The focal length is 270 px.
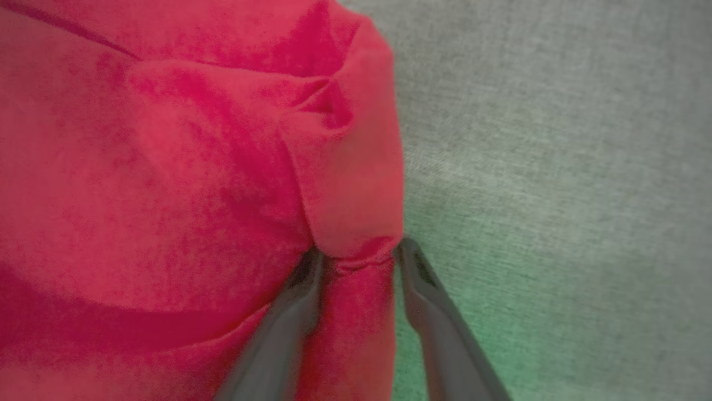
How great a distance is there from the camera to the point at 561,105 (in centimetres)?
8.8

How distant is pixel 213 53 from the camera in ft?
0.31

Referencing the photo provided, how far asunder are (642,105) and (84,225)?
0.653 feet

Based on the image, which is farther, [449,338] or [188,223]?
[188,223]

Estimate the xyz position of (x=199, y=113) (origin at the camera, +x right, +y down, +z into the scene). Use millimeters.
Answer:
(-54, -30, 94)

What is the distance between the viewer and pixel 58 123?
0.10 m

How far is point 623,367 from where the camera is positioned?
0.09 m

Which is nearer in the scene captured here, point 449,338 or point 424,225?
point 449,338

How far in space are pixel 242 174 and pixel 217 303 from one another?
0.151 ft

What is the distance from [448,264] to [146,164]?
11.2 cm

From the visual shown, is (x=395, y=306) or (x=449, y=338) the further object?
(x=395, y=306)

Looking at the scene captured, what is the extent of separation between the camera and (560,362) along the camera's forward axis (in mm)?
92

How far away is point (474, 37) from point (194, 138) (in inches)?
3.95

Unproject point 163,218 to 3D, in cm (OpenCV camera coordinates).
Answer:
(-6.9, 0.7, 9.7)

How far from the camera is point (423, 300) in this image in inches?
2.92

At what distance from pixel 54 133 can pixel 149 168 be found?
0.04 metres

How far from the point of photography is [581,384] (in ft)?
0.30

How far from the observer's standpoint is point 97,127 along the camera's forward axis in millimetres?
96

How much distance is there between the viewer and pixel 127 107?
96mm

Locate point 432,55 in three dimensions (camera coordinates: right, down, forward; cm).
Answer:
(2.5, -4.7, 8.9)

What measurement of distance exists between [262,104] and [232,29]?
0.098 ft
